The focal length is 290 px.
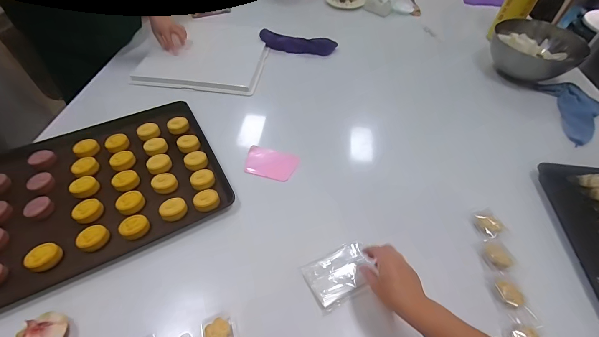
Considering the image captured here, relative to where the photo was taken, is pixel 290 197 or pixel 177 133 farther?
pixel 290 197

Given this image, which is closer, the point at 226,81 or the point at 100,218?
the point at 100,218

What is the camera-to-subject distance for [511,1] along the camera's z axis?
1.156m

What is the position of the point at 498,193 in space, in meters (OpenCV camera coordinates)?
(0.561, 0.070, 0.821)

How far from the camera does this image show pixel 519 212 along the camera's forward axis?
29.65 inches

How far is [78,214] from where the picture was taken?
59.5cm

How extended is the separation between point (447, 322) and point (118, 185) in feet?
2.193

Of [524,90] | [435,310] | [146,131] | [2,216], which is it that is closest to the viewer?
[435,310]

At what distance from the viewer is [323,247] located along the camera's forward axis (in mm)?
1186

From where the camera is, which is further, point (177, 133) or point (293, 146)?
point (293, 146)

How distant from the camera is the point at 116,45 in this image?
1081 millimetres

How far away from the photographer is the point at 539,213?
69.8 centimetres

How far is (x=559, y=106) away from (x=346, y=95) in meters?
0.707

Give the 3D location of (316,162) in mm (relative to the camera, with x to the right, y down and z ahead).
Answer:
(72, -26, 1244)

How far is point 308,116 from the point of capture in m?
1.222

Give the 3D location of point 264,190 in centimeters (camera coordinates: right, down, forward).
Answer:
(-14.7, 8.9, 120.9)

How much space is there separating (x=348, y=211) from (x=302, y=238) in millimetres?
222

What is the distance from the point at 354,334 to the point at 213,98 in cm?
95.1

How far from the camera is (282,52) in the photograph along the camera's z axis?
1120 mm

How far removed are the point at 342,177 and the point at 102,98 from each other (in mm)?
883

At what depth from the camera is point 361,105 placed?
3.762 ft

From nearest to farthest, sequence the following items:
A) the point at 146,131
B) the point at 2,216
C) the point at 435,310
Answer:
1. the point at 435,310
2. the point at 2,216
3. the point at 146,131

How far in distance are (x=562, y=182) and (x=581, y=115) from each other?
33.8cm
